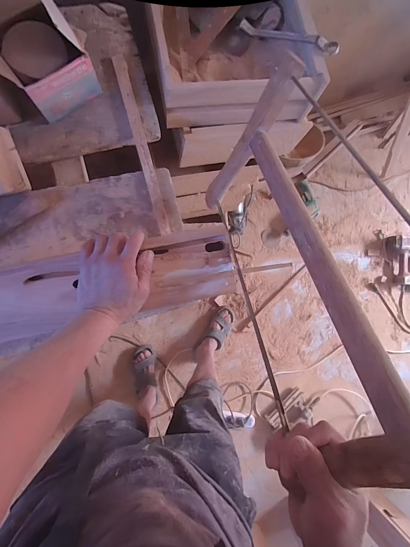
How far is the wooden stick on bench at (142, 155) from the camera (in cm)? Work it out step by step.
Opposite edges: (116, 54), (166, 234)
True size across the line of sight ≈ 39.1 cm
Apparent size = √((166 - 116)² + (234 - 54)²) = 187 px
Focal length ≈ 270 px
Depth = focal length × true size / apparent size = 270 × 39.1 / 187 = 56.5 cm
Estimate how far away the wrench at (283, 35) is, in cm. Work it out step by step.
Opposite edges: (239, 25), (339, 49)
True size across the line of sight ≈ 23.7 cm
Apparent size = √((339 - 239)² + (49 - 25)²) = 103 px
Depth = focal length × true size / apparent size = 270 × 23.7 / 103 = 62.1 cm
